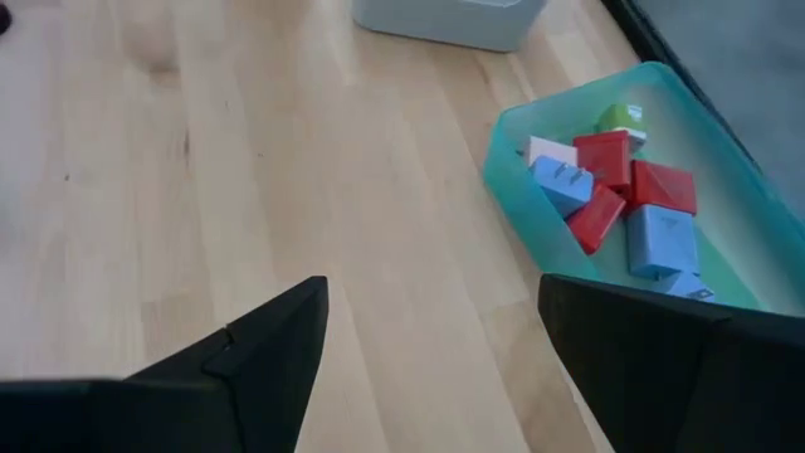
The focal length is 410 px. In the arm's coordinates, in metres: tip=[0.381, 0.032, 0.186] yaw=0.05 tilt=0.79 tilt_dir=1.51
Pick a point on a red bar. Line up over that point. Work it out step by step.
Red bar: at (591, 222)
Spot straight below the gripper: (385, 366)
Gap right in the picture ≈ 0.151 m
Gap up in the picture ≈ 0.101 m
Picture right, in the arm's axes = (cos(yaw), sin(yaw)) = (cos(0.05), sin(0.05)) = (0.999, 0.050)
Picture up, in the arm's axes = (-sin(yaw), cos(yaw)) = (-0.050, 0.999)
Move = gap right · picture right + gap up · picture up = 0.151 · (0.999, 0.050) + 0.101 · (-0.050, 0.999) = (0.146, 0.108) m
Goal = tip + move = (0.381, 0.032) + (0.146, 0.108) = (0.527, 0.140) m
Distance to move = √(0.146² + 0.108²) = 0.182 m
Lined up before moving (within 0.02 m)? 0.182 ≥ 0.02, so no
